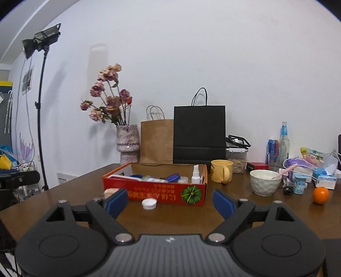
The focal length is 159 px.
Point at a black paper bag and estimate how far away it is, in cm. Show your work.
Position in the image: (199, 134)
Edge pixels: (173, 137), (225, 138)
Apparent size = √((225 - 173)² + (138 - 137)²) = 52 px
Real size ≈ 25.2 cm
Depth = focal length × real size / apparent size = 159 × 25.2 / 52 = 77.1 cm
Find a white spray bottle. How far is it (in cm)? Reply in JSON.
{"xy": [196, 174], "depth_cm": 49.9}
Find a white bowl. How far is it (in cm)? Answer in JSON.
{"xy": [265, 184], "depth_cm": 43.2}
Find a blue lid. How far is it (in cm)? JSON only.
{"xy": [174, 177], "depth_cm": 58.4}
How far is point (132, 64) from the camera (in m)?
0.879
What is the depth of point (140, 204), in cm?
44.9
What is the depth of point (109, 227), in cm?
6.2
